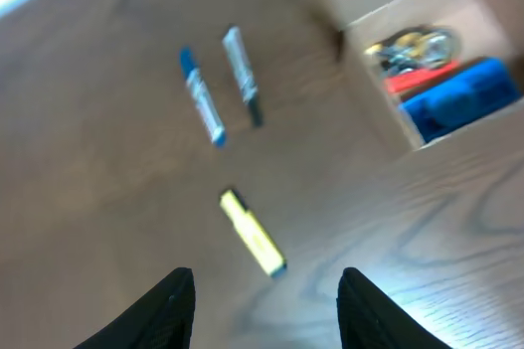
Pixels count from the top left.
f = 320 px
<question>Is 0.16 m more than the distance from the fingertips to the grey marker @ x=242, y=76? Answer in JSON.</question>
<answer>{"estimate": false}</answer>
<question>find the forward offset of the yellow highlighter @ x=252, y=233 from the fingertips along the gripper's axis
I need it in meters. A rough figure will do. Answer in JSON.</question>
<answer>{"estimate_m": 0.25}</answer>
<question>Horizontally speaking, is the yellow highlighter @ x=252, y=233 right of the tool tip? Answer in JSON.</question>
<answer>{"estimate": false}</answer>
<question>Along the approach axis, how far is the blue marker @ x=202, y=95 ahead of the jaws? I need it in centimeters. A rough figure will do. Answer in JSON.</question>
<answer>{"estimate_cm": 36}</answer>
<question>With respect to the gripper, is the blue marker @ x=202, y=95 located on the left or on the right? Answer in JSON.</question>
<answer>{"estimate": "left"}</answer>
